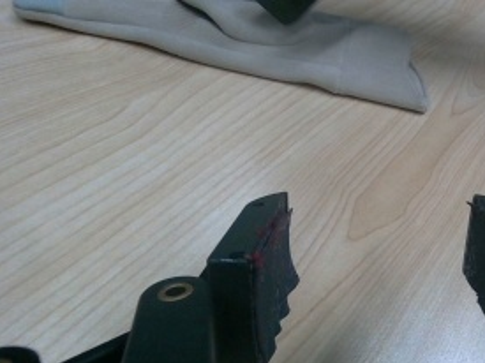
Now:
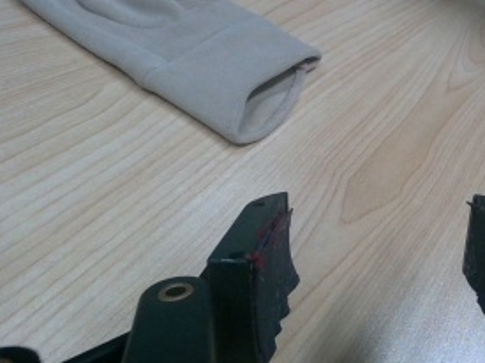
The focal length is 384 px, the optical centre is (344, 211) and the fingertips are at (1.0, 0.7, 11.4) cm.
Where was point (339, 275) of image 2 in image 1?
[345, 289]
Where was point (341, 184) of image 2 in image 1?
[349, 202]
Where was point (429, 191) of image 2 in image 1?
[431, 211]
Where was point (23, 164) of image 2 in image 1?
[58, 175]
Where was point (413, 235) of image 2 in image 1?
[415, 253]
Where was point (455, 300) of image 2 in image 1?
[452, 316]
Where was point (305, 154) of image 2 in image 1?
[317, 172]
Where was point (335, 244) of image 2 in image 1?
[342, 259]
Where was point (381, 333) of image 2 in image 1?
[383, 345]
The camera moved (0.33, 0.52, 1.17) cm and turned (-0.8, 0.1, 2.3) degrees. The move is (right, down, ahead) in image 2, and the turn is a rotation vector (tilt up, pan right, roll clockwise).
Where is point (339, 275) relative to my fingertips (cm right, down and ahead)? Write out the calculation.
Match in image 1: (345, 289)
Lens distortion: small
Corrected for the turn = (345, 289) rotated by (0.8, -0.1, -2.3) degrees = (347, 283)
Shift in x = 347 - 339 = 8 px, too small to triangulate
Depth by eye ~ 14.5 cm
Right of the camera = (x - centre x) * depth / focal length = (339 - 344) * 14.5 / 384 = -0.2 cm
Down from the camera = (y - centre y) * depth / focal length = (275 - 211) * 14.5 / 384 = 2.4 cm
From the fingertips = (right, down, depth) - fingertips = (-0.2, 2.4, 14.5) - (1.0, 0.7, 11.4) = (-1.2, 1.7, 3.1) cm
Between the fingers? no
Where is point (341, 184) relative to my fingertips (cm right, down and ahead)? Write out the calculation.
Match in image 1: (349, 202)
Lens distortion: small
Corrected for the turn = (349, 202) rotated by (0.8, -0.1, -2.3) degrees = (348, 196)
Shift in y = 196 - 184 = 12 px
Pixels from centre = 196 - 211 = -15 px
Depth = (focal length * move down - pixels from centre * move ahead) / shift = (384 * 0.52 - (-15) * 1.17) / 12 = (199.68 - (-17.55)) / 12 = 217.23 / 12 = 18.1 cm
Right of the camera = (x - centre x) * depth / focal length = (341 - 344) * 18.1 / 384 = -0.1 cm
Down from the camera = (y - centre y) * depth / focal length = (184 - 211) * 18.1 / 384 = -1.3 cm
From the fingertips = (right, down, depth) - fingertips = (-0.1, -1.3, 18.1) - (1.0, 0.7, 11.4) = (-1.1, -2.0, 6.7) cm
Between the fingers? no
